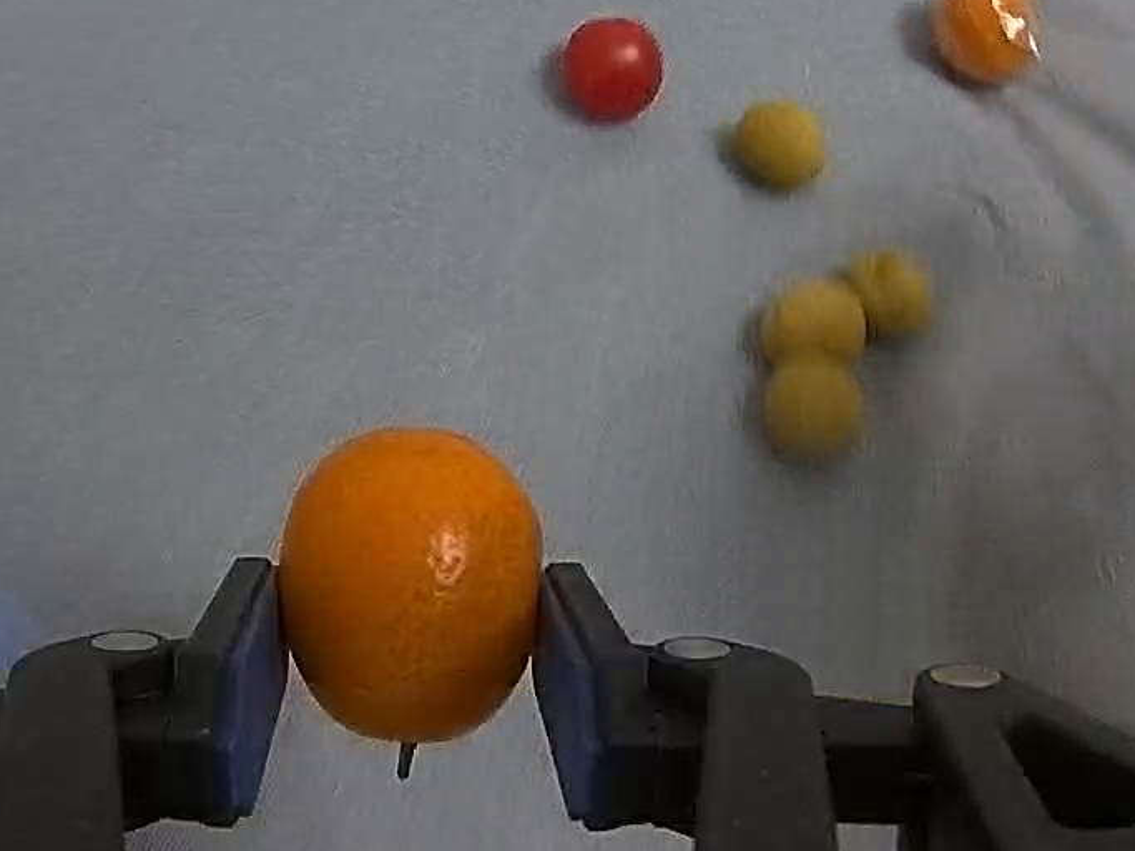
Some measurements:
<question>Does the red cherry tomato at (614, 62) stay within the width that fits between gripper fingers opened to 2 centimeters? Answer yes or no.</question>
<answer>no</answer>
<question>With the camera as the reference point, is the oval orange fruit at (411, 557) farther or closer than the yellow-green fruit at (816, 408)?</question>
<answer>closer</answer>
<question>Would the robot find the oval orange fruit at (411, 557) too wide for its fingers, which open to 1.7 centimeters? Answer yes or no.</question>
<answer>yes</answer>
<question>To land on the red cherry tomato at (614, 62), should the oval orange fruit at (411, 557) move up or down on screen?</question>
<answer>up</answer>
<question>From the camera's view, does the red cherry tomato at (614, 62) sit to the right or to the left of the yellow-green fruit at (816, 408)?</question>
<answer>left</answer>
